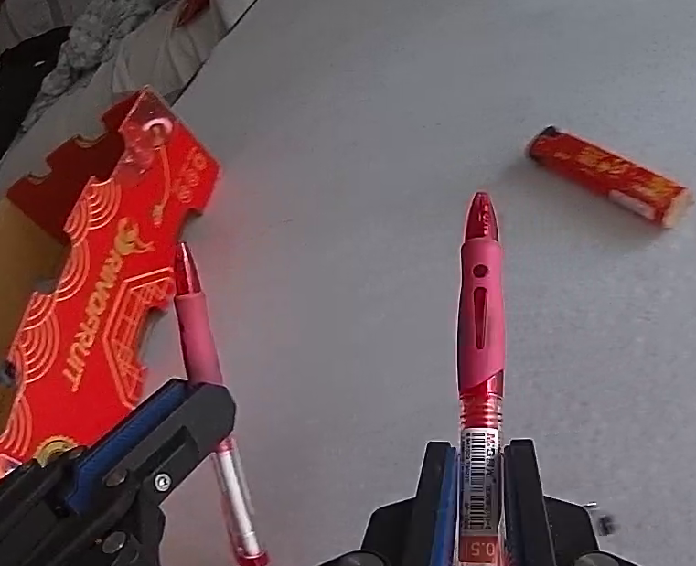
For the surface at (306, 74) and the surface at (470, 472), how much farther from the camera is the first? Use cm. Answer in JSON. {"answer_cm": 33}
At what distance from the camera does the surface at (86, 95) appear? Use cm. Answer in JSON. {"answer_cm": 146}
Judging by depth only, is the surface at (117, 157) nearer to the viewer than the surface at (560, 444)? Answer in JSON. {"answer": false}
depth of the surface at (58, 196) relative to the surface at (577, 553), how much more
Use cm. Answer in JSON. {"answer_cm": 39}
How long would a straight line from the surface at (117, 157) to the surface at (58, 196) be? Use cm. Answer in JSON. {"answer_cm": 10}
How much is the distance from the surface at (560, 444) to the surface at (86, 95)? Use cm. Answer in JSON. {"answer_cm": 165}
